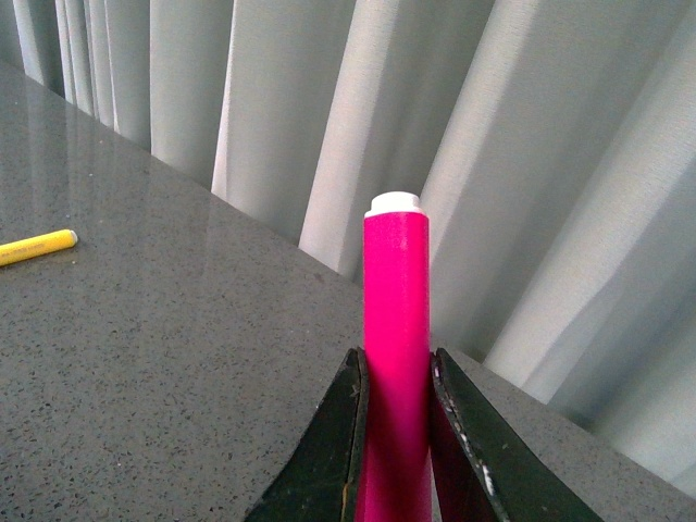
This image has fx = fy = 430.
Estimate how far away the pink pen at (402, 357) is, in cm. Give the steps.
Real span ≈ 1.3 cm
Endpoints: (367, 357), (429, 357)
Span in pixels = 429 - 367 = 62 px
Depth = focal length * real span / span in pixels = 430 * 1.3 / 62 = 9.0 cm
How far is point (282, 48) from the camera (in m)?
0.436
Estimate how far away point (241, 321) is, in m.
0.381
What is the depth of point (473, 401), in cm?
7.9
